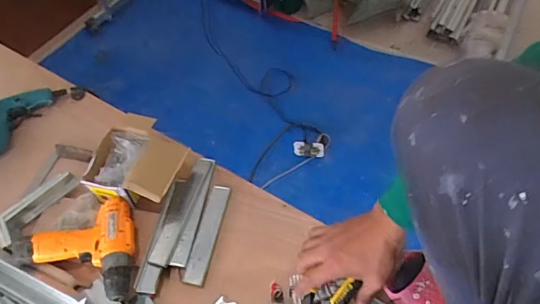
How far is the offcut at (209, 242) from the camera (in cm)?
80.7
